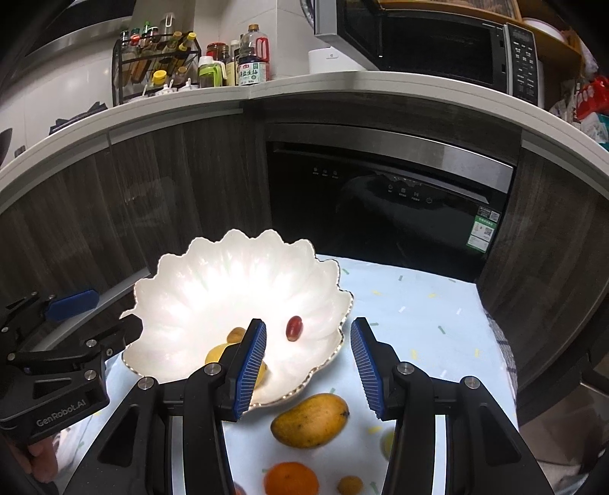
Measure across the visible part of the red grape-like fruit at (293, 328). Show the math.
Actual size ≈ 3.3 cm
Edge pixels: (292, 341), (296, 315)
Size in the image = √((296 − 292)² + (341 − 315)²) = 26 px
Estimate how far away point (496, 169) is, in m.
0.27
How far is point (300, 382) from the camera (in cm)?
18.4
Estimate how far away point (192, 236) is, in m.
0.57
